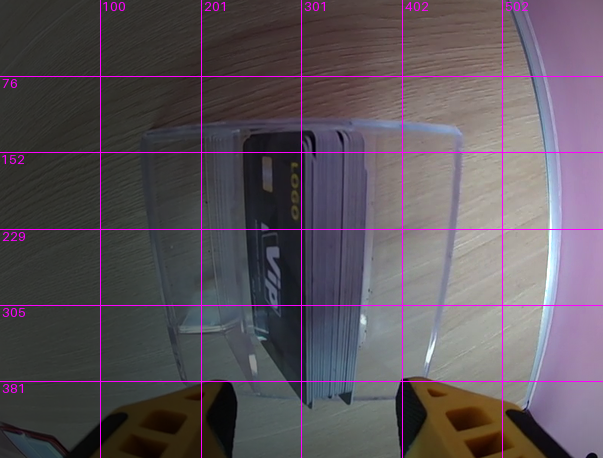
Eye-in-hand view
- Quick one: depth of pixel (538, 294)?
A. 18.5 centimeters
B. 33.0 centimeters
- A. 18.5 centimeters
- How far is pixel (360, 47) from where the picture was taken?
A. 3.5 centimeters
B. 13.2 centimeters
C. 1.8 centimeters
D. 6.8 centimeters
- B. 13.2 centimeters
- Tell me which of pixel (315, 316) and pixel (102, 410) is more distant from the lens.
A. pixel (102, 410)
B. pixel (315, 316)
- A. pixel (102, 410)
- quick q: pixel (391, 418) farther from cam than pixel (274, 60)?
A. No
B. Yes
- B. Yes
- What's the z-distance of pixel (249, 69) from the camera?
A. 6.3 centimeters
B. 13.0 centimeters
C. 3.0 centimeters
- B. 13.0 centimeters
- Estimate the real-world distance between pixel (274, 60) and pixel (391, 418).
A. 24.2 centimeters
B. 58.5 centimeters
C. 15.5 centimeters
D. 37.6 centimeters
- A. 24.2 centimeters
